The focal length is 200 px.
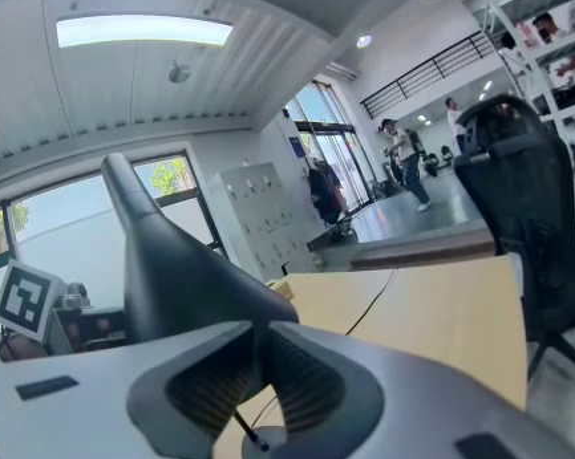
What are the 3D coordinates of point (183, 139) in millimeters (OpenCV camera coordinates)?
(-1392, -1233, 2357)

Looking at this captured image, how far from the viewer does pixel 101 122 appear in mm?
1490

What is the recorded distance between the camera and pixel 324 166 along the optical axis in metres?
3.173

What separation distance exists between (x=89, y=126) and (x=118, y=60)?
939 millimetres

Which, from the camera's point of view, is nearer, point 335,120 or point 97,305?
point 97,305

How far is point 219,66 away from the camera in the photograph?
1712 mm

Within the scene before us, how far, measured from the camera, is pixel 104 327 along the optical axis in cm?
13.1

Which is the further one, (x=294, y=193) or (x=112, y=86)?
(x=294, y=193)

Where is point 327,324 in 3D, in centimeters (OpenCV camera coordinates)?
(11.9, 27.4, 55.1)

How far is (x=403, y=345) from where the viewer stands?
36.0cm

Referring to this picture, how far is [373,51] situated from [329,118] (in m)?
2.207

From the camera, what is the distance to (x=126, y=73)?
1.162 m

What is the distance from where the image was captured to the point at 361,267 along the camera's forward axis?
2.412 m

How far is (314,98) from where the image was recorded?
4.700 meters

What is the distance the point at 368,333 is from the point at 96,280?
2773 millimetres

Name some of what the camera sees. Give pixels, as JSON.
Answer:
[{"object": "lamp", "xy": [166, 264]}]

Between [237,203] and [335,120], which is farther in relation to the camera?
[335,120]

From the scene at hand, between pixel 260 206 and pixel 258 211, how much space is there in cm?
8.5
